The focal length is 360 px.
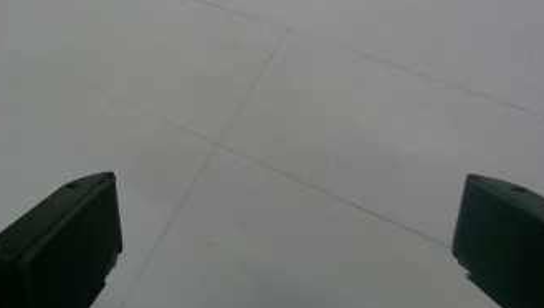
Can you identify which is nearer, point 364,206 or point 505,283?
point 505,283

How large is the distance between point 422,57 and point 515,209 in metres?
0.17

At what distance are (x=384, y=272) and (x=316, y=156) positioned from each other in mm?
70

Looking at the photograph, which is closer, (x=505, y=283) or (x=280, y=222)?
(x=505, y=283)

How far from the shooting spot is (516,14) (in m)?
0.24

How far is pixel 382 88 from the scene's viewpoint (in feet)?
0.73

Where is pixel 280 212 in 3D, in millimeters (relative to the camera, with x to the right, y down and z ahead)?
(4, 31, 191)

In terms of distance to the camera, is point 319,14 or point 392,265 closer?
point 392,265

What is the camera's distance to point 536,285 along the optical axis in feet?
0.24

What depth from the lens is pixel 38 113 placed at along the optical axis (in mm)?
220

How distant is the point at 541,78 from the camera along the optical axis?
8.78 inches

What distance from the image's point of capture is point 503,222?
3.14 inches

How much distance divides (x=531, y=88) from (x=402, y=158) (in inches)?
3.60

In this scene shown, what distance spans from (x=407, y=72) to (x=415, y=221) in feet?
0.31

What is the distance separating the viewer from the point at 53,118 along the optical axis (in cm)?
21.9

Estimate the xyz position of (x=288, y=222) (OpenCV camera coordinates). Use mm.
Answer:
(9, 36, 189)

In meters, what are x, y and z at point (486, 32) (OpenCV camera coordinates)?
(0.137, -0.077, 0.239)

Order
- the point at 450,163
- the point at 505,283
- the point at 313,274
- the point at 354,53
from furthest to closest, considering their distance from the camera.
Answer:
the point at 354,53 → the point at 450,163 → the point at 313,274 → the point at 505,283

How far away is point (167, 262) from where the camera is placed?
181 mm

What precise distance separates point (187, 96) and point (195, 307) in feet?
0.40

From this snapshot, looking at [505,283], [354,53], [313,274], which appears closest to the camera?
[505,283]

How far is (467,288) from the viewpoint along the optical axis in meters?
0.17

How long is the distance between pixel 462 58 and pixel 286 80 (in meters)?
0.11
